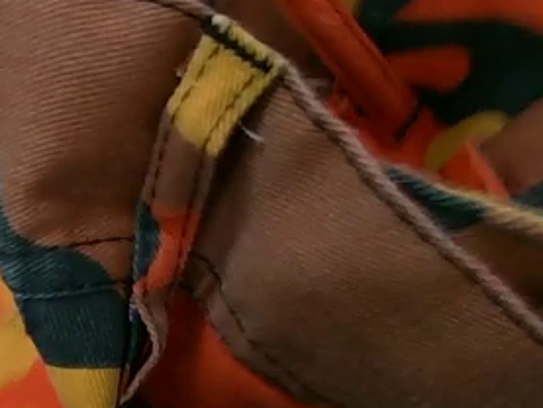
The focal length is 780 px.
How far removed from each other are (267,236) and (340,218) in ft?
0.035

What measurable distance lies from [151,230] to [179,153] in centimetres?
1.2

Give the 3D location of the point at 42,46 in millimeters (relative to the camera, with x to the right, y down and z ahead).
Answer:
(-30, -20, 100)

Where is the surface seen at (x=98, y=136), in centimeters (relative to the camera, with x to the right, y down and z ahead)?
(-2.3, -0.9, 10.5)

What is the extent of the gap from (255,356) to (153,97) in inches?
1.78

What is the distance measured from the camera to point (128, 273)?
113 mm

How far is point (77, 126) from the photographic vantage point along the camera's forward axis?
103 mm

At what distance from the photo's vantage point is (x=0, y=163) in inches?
4.11

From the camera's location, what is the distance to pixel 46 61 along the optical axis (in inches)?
3.96

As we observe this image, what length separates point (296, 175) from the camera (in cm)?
11.1

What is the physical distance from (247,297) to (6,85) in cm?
4.7

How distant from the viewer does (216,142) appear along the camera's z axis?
0.358 ft

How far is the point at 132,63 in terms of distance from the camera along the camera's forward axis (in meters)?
0.102

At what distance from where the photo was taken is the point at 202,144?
0.357 feet

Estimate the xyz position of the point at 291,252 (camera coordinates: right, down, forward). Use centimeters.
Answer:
(0.3, 0.7, 11.5)

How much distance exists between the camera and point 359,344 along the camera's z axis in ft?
0.398
